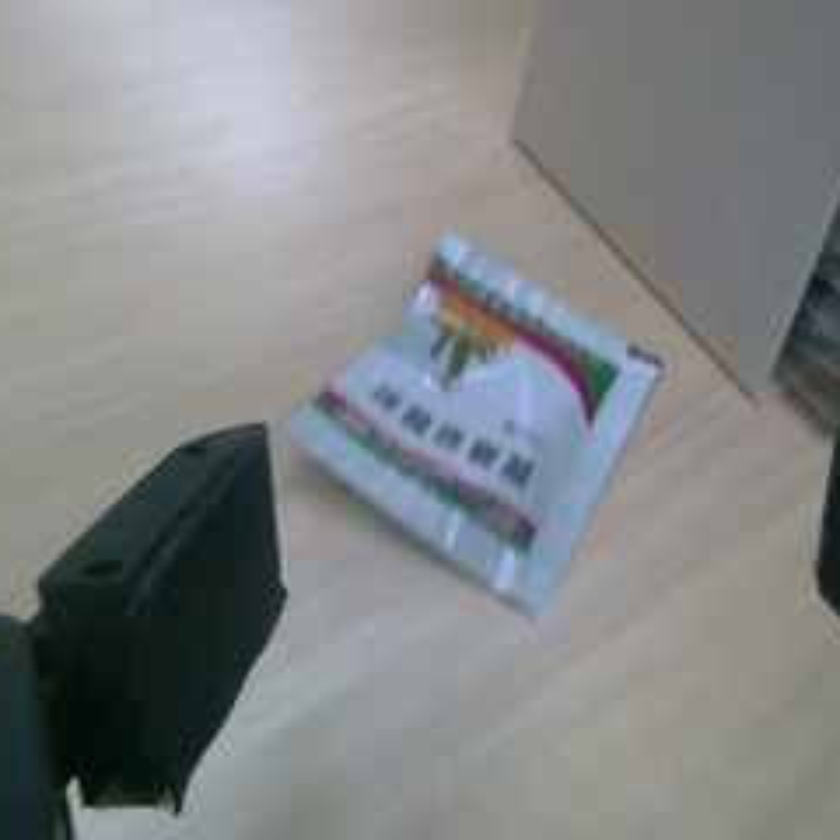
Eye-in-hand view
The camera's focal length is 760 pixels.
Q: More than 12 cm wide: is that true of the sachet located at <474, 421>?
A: no
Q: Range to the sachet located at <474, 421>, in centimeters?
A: 18.3
